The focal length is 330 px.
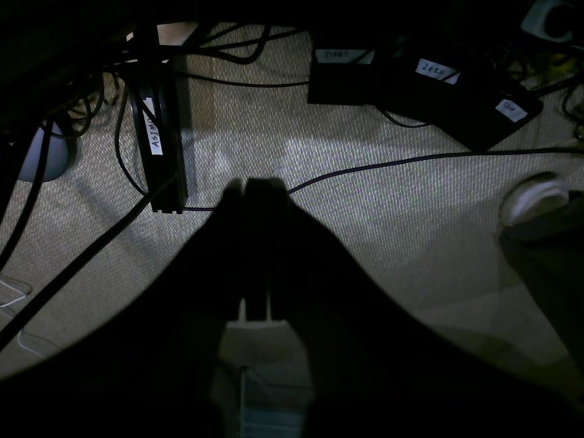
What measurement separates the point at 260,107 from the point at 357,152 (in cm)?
18.6

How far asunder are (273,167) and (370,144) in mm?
175

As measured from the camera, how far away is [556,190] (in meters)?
0.599

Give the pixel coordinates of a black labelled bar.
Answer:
(158, 146)

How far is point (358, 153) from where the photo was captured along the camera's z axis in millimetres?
593

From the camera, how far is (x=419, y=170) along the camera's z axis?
607 mm

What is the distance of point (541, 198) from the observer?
60.9cm

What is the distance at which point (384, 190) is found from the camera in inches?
24.82

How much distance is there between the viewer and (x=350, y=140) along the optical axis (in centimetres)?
57.8

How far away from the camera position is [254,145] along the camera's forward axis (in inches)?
22.89

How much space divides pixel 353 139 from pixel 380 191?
0.391 ft

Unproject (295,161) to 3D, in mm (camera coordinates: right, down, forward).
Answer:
(6, -104, 602)

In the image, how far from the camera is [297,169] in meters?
0.611

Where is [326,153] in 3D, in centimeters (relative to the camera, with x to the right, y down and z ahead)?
(6.0, -11.6, 59.3)
